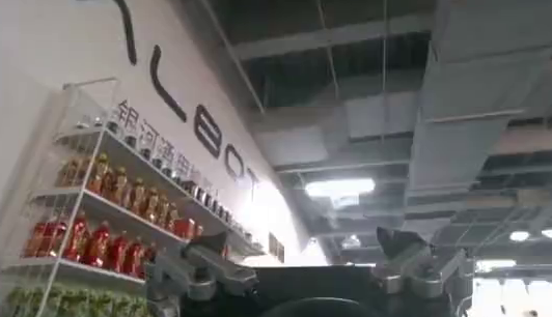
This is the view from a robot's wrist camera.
Is the point at (326, 3) less than 5.9ft out from the lens?
no
Tell me the distance between the camera and the point at (550, 10). (in feet) Number only.
8.3
When you look at this picture and think about how far things are from the camera, which would you say is nearer, the point at (356, 81) or the point at (185, 203)?
point at (185, 203)
